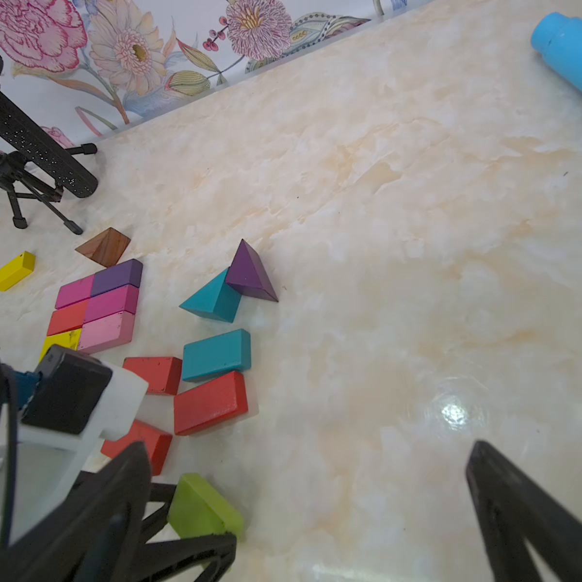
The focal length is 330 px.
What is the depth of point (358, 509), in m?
0.207
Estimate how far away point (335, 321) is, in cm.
26.3
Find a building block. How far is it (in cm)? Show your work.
Pixel: (216, 355)
Opposite edges: (182, 366), (250, 347)
Span in pixels = sqrt((250 - 182)^2 + (366 - 347)^2) = 71 px
Physical span ≈ 6.4 cm
Depth = focal length * physical span / span in pixels = 330 * 6.4 / 71 = 29.7 cm
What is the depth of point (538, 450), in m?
0.184
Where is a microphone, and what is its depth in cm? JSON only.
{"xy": [3, 120], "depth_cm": 38.4}
